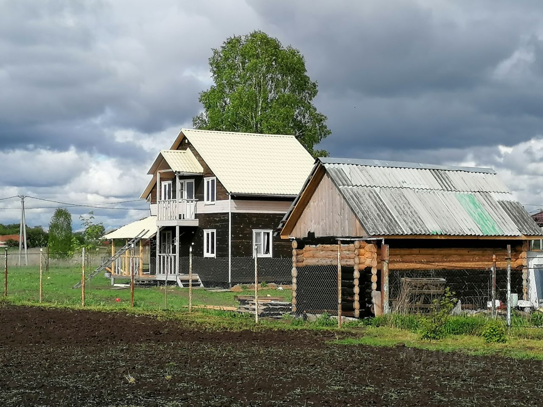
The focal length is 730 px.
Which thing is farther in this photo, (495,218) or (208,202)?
(208,202)

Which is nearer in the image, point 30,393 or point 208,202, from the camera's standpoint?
point 30,393

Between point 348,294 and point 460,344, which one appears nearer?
point 460,344

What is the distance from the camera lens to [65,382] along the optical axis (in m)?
11.0

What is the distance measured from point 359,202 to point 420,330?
4.90m

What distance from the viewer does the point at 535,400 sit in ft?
32.4

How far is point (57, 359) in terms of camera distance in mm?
13438

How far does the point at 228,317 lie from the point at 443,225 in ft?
22.7

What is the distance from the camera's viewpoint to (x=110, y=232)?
4769cm

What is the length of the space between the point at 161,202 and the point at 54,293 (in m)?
9.68

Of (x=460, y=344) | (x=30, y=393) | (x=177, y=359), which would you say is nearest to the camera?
(x=30, y=393)

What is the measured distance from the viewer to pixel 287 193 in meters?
37.7

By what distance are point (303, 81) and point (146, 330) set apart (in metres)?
36.5

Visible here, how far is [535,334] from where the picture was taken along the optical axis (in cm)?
1634

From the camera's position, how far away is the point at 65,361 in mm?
13211

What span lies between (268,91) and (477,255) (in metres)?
31.0

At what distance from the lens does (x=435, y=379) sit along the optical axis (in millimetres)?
11352

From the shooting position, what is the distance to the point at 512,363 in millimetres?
13039

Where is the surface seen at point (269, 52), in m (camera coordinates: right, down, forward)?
(-0.16, -10.52, 50.44)

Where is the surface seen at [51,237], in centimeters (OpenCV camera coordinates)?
(-2115, 329, 6988)

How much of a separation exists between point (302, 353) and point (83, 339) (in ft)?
18.0

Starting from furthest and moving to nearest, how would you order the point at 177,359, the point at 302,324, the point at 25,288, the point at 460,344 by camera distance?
the point at 25,288 → the point at 302,324 → the point at 460,344 → the point at 177,359

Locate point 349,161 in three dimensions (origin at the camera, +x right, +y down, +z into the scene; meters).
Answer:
(2.44, -1.30, 22.56)
